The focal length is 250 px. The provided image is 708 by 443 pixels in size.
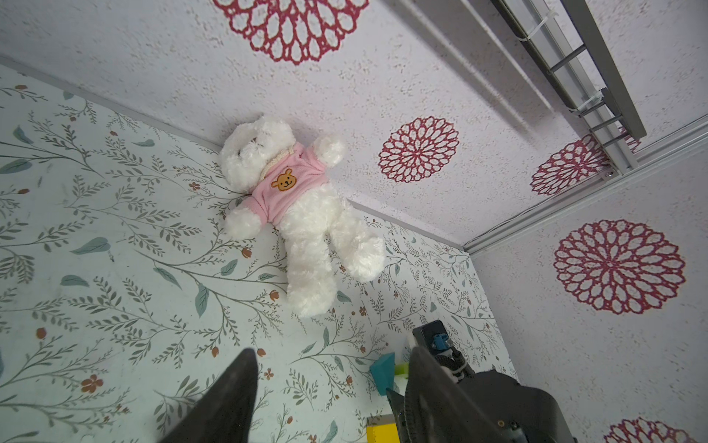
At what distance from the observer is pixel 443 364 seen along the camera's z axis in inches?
10.88

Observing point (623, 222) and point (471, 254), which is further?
point (471, 254)

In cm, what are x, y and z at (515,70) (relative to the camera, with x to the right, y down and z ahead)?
(29.8, -23.2, 41.0)

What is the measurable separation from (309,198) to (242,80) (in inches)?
7.99

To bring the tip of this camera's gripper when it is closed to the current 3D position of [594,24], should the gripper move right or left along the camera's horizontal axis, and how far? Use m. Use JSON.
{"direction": "right", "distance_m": 0.253}

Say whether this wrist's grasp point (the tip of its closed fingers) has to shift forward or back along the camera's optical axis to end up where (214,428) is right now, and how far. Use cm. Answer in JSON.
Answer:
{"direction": "back", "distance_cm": 2.9}

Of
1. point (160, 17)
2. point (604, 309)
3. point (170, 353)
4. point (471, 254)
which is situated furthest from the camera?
point (471, 254)

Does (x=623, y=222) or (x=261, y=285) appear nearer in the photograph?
(x=261, y=285)

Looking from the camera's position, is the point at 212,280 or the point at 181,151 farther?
the point at 181,151

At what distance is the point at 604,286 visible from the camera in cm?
57.6

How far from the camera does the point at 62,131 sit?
31.6cm

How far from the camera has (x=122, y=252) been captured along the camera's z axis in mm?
291

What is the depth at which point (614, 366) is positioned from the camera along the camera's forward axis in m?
0.54

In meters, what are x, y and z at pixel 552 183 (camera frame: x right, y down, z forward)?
(0.550, -0.085, 0.628)

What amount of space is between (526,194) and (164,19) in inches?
32.47

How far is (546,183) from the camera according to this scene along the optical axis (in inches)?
24.68

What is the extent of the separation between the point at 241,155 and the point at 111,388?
283mm

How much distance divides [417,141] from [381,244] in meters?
0.25

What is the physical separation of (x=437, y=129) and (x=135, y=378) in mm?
563

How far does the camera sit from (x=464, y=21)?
1.154ft

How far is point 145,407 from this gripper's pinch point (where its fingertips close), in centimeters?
26.6

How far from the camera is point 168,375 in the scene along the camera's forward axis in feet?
0.86

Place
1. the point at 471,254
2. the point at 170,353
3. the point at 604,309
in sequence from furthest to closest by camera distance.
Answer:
the point at 471,254 → the point at 604,309 → the point at 170,353

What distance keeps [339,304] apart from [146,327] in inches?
10.30

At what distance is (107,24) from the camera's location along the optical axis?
1.058 feet

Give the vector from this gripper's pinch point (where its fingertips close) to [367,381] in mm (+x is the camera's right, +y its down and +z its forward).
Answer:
(46, 185, 288)

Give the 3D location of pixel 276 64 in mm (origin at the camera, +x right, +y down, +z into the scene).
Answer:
(-93, -220, 376)
